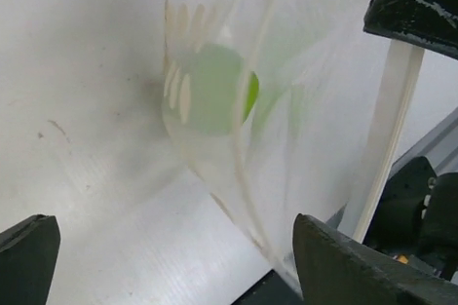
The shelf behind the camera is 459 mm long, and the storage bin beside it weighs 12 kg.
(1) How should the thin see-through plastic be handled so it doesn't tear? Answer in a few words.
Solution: Grip gently, pull slowly
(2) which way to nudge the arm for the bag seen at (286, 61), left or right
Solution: right
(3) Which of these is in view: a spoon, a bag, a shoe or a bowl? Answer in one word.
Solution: Bag
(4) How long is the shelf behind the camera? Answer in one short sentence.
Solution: The shelf is 459 mm long.
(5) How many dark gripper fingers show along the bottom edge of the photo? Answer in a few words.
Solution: Two fingers
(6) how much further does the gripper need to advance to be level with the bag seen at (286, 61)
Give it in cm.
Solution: 30.0 cm
